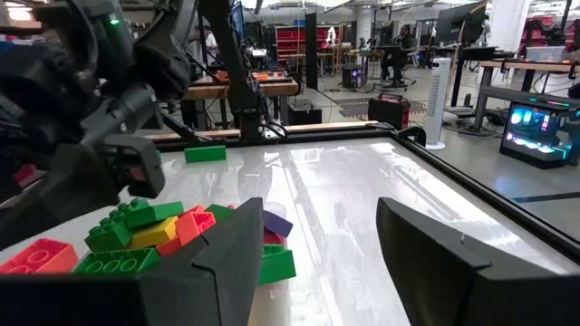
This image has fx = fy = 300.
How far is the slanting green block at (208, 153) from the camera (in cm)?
66.0
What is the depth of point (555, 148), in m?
2.475
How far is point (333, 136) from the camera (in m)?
0.798
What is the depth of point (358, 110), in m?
3.463
